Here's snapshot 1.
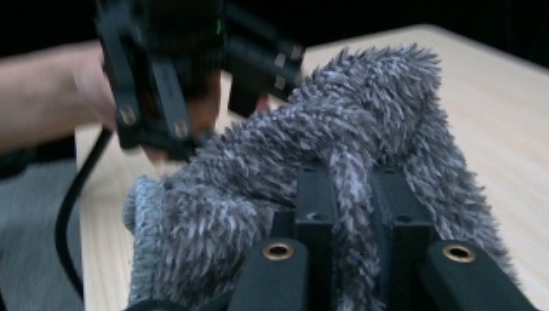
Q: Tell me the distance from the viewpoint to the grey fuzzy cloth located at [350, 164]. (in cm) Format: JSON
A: {"answer_cm": 9.2}
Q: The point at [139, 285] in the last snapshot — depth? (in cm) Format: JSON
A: {"answer_cm": 9.1}
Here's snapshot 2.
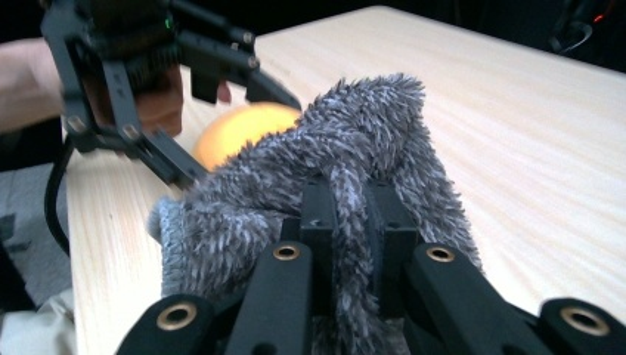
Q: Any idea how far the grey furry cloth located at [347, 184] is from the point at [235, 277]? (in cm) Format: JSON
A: {"answer_cm": 3.9}
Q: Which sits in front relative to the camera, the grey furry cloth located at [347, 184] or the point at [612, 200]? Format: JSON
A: {"answer": "grey furry cloth located at [347, 184]"}
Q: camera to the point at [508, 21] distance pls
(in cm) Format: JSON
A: {"answer_cm": 136.4}
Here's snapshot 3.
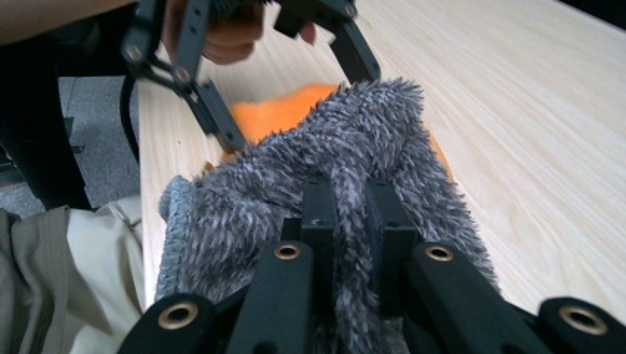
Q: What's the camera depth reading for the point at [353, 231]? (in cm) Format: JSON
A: {"answer_cm": 8.3}
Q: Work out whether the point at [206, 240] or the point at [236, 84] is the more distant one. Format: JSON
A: {"answer": "point at [236, 84]"}
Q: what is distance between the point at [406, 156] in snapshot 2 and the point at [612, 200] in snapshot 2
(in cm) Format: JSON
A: {"answer_cm": 24.6}
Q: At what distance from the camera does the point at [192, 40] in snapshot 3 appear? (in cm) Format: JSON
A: {"answer_cm": 15.9}
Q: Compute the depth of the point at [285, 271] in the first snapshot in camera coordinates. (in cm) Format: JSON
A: {"answer_cm": 6.3}
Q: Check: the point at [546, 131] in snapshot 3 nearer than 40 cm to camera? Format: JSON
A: {"answer": true}
